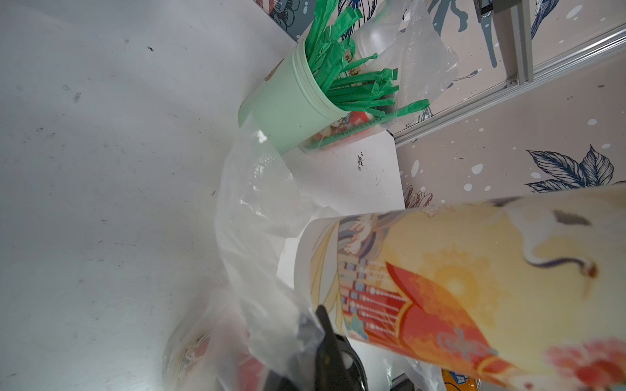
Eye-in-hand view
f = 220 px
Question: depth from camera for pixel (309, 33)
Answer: About 0.262 meters

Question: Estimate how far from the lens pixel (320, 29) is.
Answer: About 0.260 meters

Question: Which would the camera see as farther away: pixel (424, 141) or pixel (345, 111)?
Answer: Pixel (424, 141)

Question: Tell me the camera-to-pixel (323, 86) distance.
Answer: About 0.267 meters

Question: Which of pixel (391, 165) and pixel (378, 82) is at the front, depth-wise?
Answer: Pixel (378, 82)

